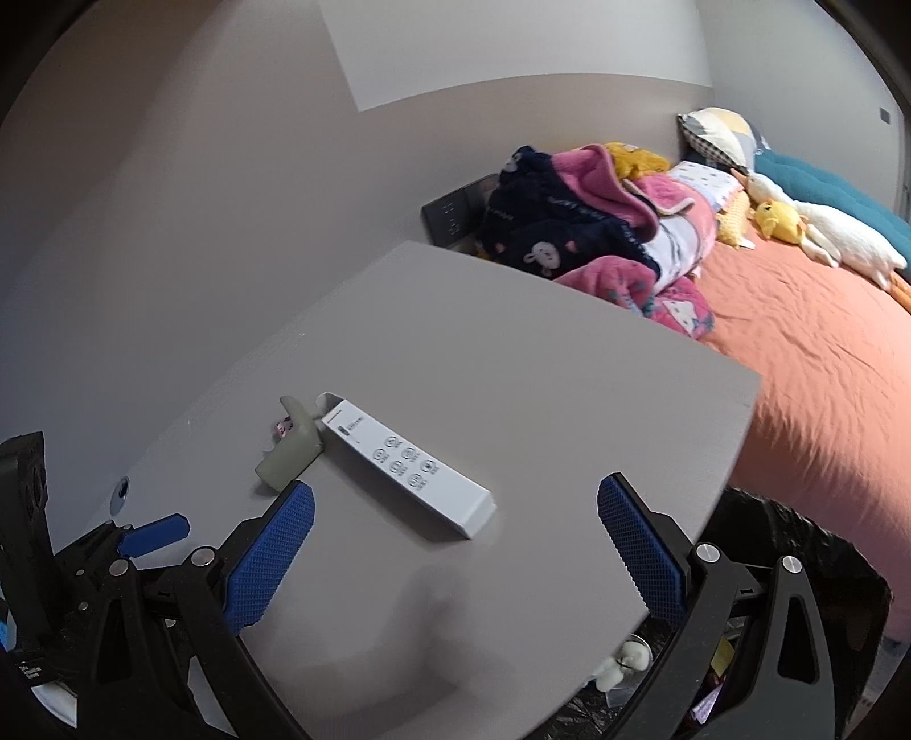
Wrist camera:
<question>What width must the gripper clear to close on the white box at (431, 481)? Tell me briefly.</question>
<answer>Width-wise, the white box at (431, 481) comes in at 0.026 m.</answer>
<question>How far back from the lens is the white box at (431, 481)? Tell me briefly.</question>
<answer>The range from the camera to the white box at (431, 481) is 0.200 m.</answer>
